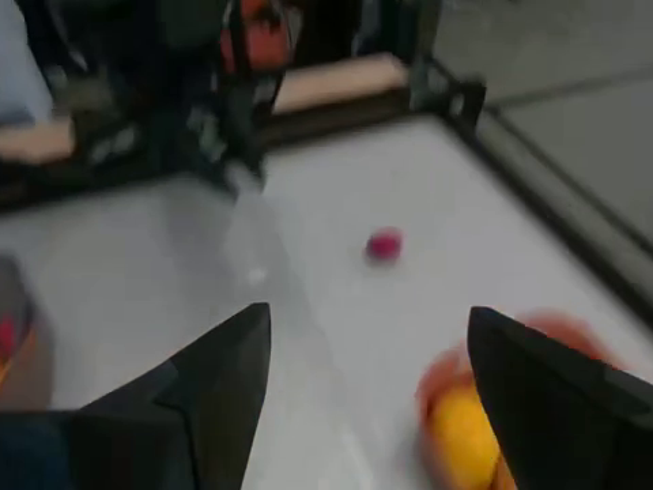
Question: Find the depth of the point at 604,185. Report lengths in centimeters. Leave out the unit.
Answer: 184.4

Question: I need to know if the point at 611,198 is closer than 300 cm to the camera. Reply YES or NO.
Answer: YES

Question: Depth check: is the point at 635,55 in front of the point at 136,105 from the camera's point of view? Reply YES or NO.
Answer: NO

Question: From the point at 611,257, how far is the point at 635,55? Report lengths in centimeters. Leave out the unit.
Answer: 292.8

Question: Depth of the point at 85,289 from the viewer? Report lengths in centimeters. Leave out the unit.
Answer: 42.6

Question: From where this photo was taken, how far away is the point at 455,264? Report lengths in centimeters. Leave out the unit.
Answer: 45.7

